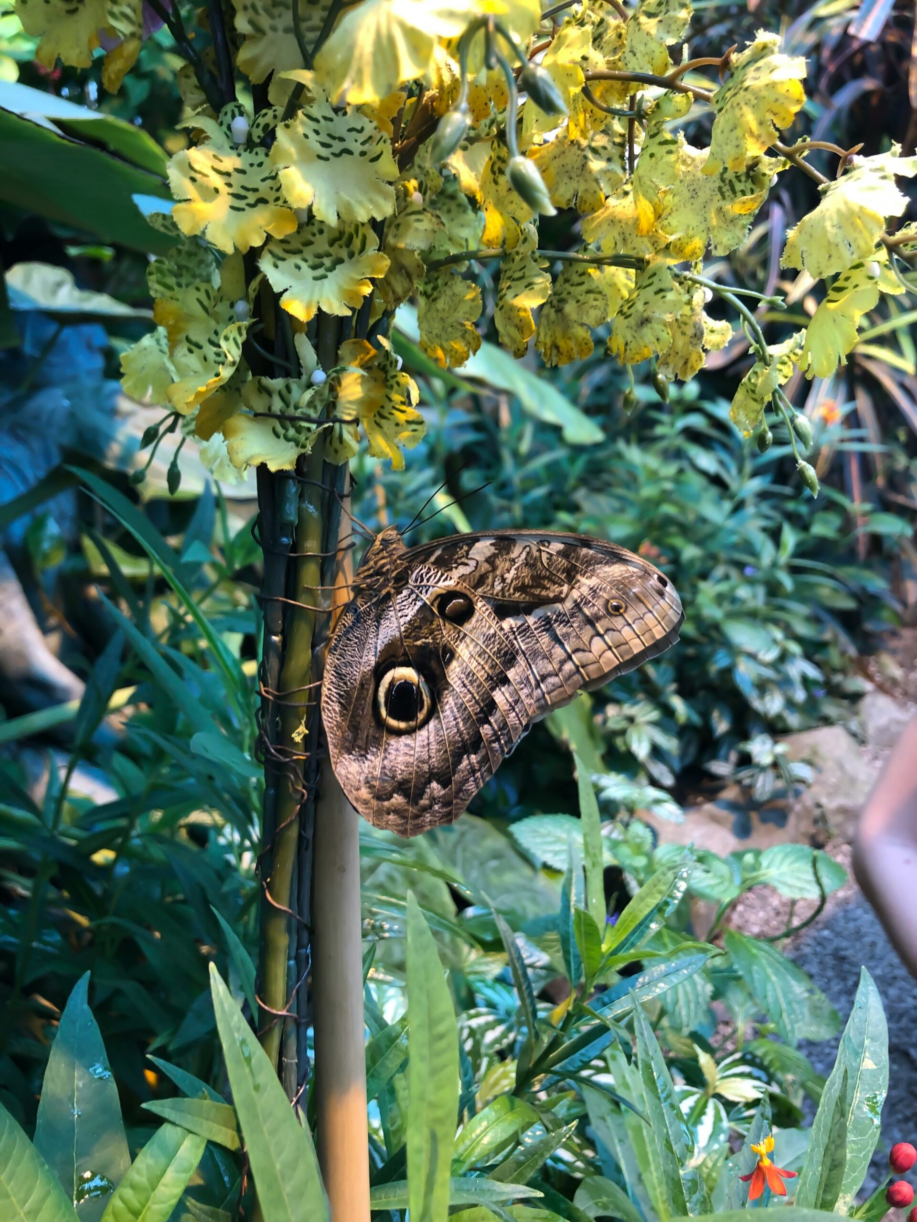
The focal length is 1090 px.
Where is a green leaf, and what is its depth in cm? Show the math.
Pixel: (852, 1098)
Opposite edges: (833, 1205), (869, 975)
Size in pixels = sqrt((869 - 833)^2 + (1205 - 975)^2) = 233 px
Physical size ≈ 5.8 cm
Distance = focal length * physical size / size in pixels = 1090 * 5.8 / 233 = 27.1 cm
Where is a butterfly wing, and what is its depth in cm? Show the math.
Pixel: (476, 661)
Opposite edges: (332, 759), (637, 556)
Size in pixels = sqrt((637 - 332)^2 + (759 - 556)^2) = 366 px
Physical size ≈ 8.3 cm
Distance = focal length * physical size / size in pixels = 1090 * 8.3 / 366 = 24.7 cm
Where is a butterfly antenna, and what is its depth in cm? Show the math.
Pixel: (450, 505)
Opposite edges: (402, 533), (492, 480)
Size in pixels = sqrt((492 - 402)^2 + (533 - 480)^2) = 104 px
Physical size ≈ 2.3 cm
Distance = focal length * physical size / size in pixels = 1090 * 2.3 / 104 = 24.1 cm
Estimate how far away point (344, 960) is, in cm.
24.0
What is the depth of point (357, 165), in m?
0.192
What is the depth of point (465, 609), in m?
0.248
